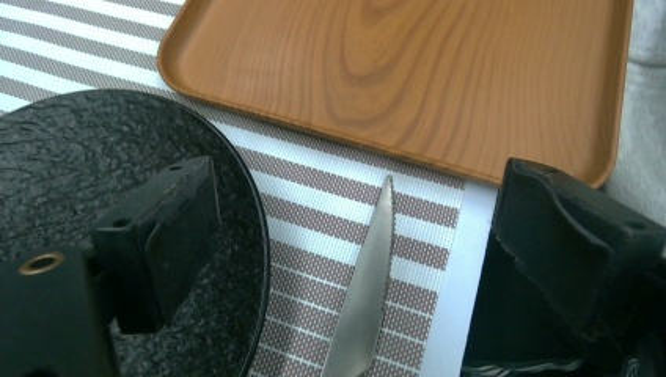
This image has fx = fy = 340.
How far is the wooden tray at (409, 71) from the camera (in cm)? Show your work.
Physical size ≈ 24.5 cm
Edge pixels: (182, 93), (622, 93)
Size in pixels = 622 - 182 = 440 px
Depth = focal length × physical size / size in pixels = 340 × 24.5 / 440 = 18.9 cm
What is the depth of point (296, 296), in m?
0.172
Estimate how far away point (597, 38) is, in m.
0.204
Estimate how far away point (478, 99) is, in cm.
19.5
